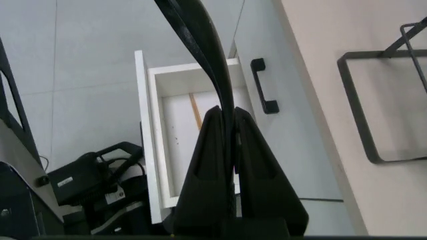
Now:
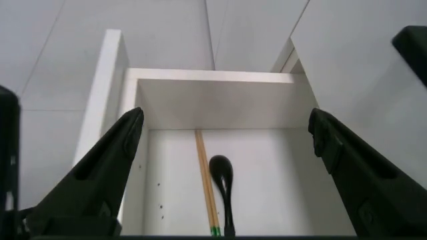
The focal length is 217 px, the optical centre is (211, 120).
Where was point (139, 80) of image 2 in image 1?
[155, 75]
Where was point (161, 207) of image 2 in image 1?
[176, 138]
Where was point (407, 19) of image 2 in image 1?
[259, 53]
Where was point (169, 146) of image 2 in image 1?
[175, 105]
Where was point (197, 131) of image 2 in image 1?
[190, 94]
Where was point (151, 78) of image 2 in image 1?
[161, 73]
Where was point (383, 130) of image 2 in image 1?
[258, 95]
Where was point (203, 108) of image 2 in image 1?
[191, 82]
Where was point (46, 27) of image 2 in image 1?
[49, 9]
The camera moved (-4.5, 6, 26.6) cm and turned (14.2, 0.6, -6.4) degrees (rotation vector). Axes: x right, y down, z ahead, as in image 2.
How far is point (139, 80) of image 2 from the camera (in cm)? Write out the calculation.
Match in image 1: (155, 75)
Lens distortion: small
Without the rotation = (155, 75) rotated by (-14.2, -0.6, 6.4) degrees = (156, 123)
Parallax in y = 123 - 80 = 43 px
Pixels from centre = 123 - 120 = 3 px
Depth = (focal length · move down - pixels from centre · move ahead) / parallax = (217 · 6 - 3 · 26.6) / 43 = (1302 - 79.8) / 43 = 1222.2 / 43 = 28.4 cm
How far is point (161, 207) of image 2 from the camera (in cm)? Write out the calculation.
Match in image 1: (176, 138)
Lens distortion: small
Without the rotation = (176, 138) rotated by (-14.2, -0.6, 6.4) degrees = (167, 190)
Parallax in y = 190 - 207 = -17 px
Pixels from centre = 190 - 120 = 70 px
Depth = (focal length · move down - pixels from centre · move ahead) / parallax = (217 · 6 - 70 · 26.6) / (-17) = (1302 - 1862) / (-17) = -560 / (-17) = 32.9 cm
